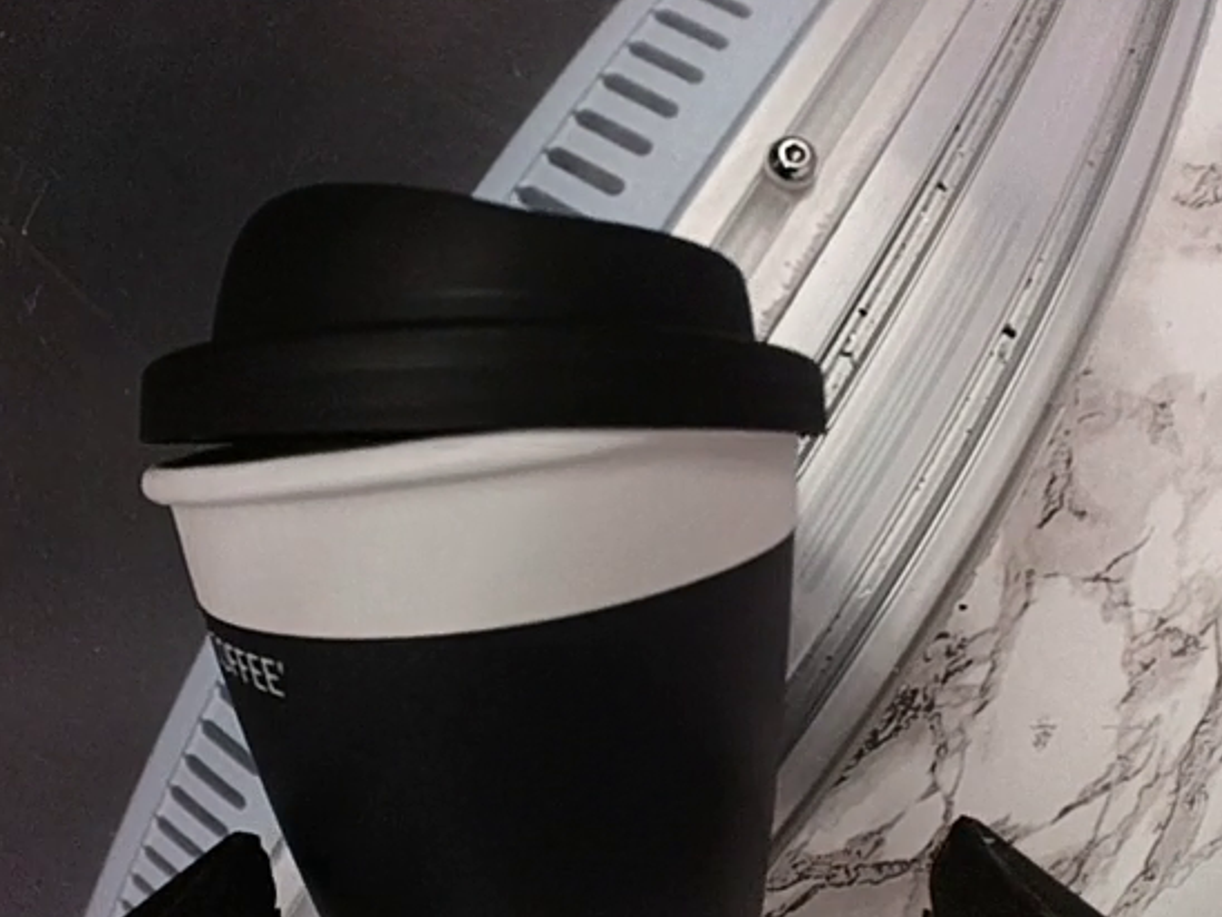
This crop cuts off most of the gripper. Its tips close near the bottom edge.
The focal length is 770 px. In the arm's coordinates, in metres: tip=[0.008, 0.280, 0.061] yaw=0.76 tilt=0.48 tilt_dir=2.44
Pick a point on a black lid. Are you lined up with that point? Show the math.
Black lid: at (384, 311)
Where the gripper would land: (605, 886)
Gap right in the image ~ -0.014 m
Gap up in the image ~ 0.066 m
Image right, in the arm's axes = (cos(yaw), sin(yaw)) = (cos(0.76), sin(0.76)) = (0.725, 0.689)
Image up, in the arm's axes = (-sin(yaw), cos(yaw)) = (-0.689, 0.725)
Move = gap right * image right + gap up * image up = -0.014 * (0.725, 0.689) + 0.066 * (-0.689, 0.725) = (-0.056, 0.038) m
New position = tip + move = (0.008, 0.280) + (-0.056, 0.038) = (-0.048, 0.318) m
Distance to move = sqrt((-0.056)**2 + 0.038**2) = 0.068 m
Lined up (within 0.02 m)? 0.068 >= 0.02, so no
